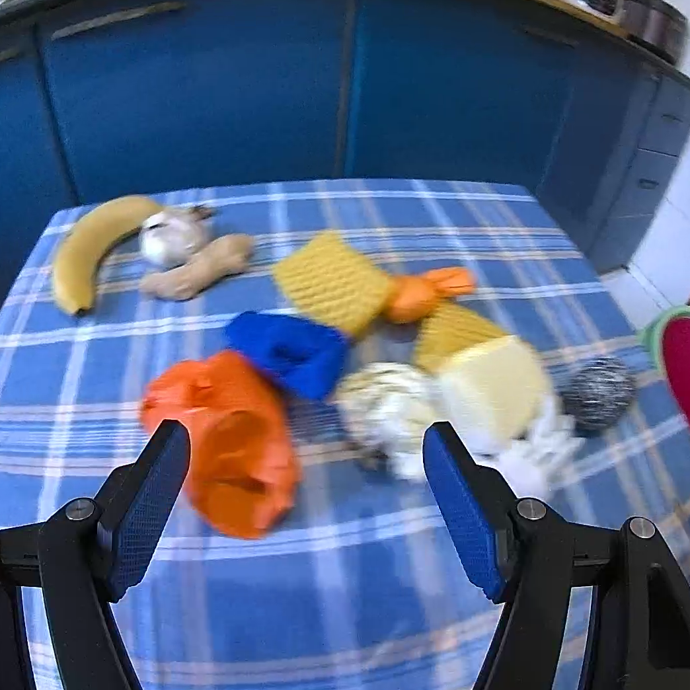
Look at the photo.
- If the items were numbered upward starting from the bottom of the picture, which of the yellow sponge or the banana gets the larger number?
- the banana
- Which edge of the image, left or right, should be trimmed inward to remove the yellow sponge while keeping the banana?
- right
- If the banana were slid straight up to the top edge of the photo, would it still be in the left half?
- yes
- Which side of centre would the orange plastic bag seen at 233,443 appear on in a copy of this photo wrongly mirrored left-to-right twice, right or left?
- left
